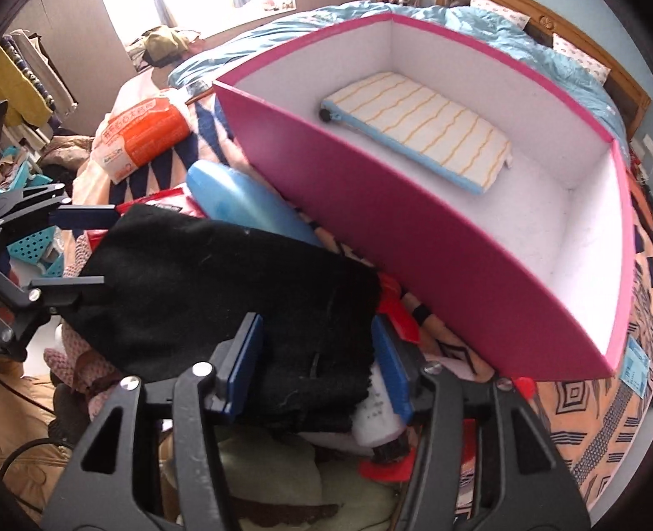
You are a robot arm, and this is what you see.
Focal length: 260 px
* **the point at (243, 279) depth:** 13cm.
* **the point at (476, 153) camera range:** 19cm.
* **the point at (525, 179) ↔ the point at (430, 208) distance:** 22cm.
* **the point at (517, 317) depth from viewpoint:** 9cm.
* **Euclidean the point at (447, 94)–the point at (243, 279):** 30cm.
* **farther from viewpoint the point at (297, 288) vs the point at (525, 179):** The point at (525, 179).
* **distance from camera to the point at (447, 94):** 23cm.
